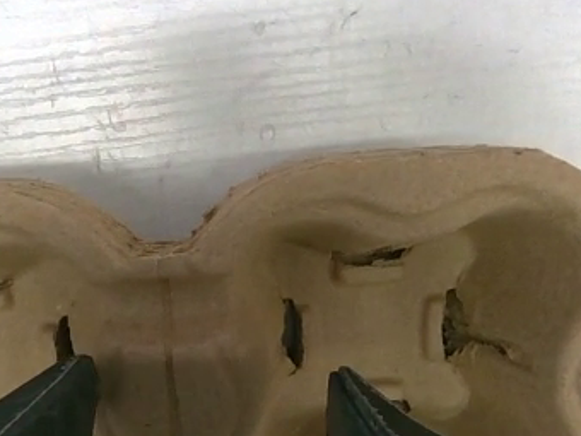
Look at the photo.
Q: What is the depth value of the surface at (50, 349)?
[A] 168 millimetres [B] 16 millimetres [C] 35 millimetres [D] 77 millimetres
A: A
Q: What is the depth value of the surface at (535, 226)?
[A] 102 millimetres [B] 145 millimetres [C] 71 millimetres
A: B
Q: What is the depth value of the surface at (187, 387)?
[A] 94 millimetres [B] 140 millimetres
A: B
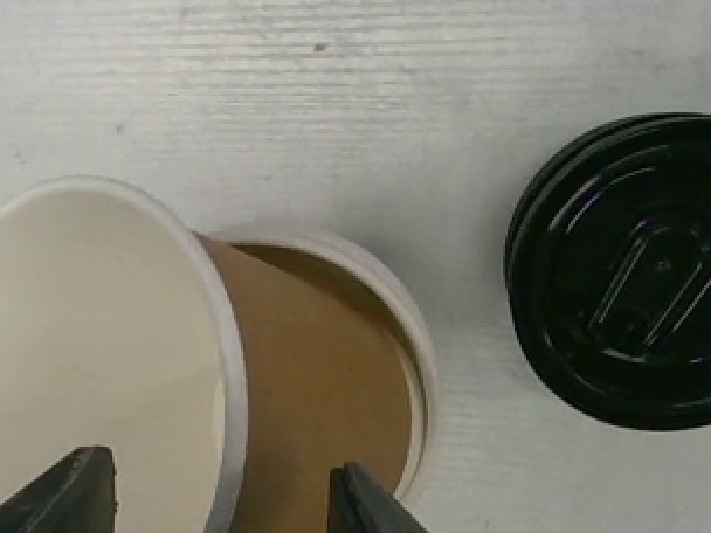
Q: What is the depth value of the surface at (302, 143)?
[A] 152 millimetres [B] 33 millimetres [C] 71 millimetres [D] 325 millimetres
A: D
Q: What is the depth value of the surface at (431, 66)?
[A] 1209 millimetres [B] 321 millimetres [C] 623 millimetres [D] 2345 millimetres
A: B
Q: What is the depth value of the surface at (36, 108)?
[A] 325 millimetres [B] 185 millimetres
A: A
